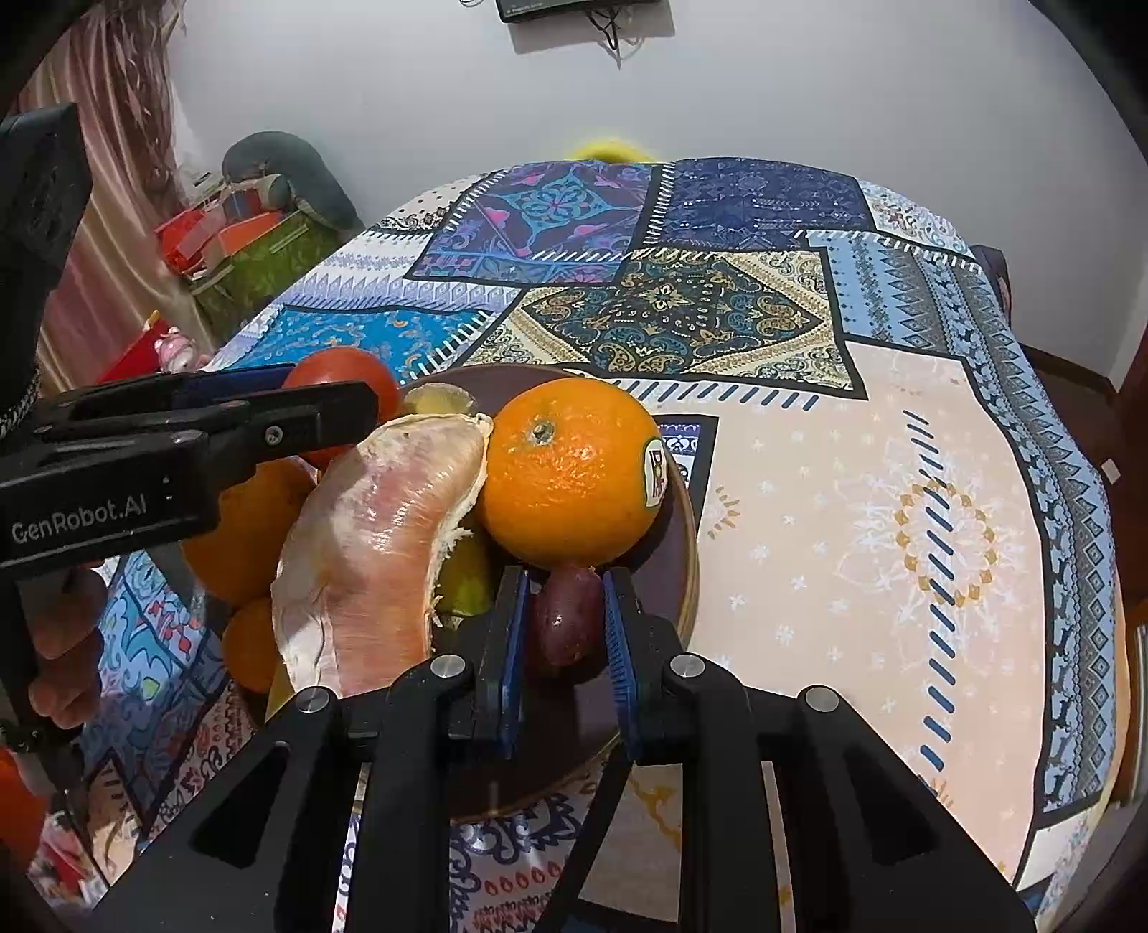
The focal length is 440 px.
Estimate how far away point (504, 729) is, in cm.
6.6
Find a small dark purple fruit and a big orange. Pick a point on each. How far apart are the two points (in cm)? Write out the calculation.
Small dark purple fruit: pixel (567, 621), depth ≈ 10.9 cm
Big orange: pixel (575, 481), depth ≈ 12.1 cm
Offset across the image ≈ 3.6 cm
Depth offset = 12.1 − 10.9 = 1.2 cm
Distance = √(offset across the image² + depth offset²) = √(3.6² + 1.2²) = 3.8 cm
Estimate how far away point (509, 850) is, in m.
0.096
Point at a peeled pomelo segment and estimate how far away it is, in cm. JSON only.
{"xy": [381, 546], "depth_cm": 10.9}
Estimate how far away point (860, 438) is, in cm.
16.3
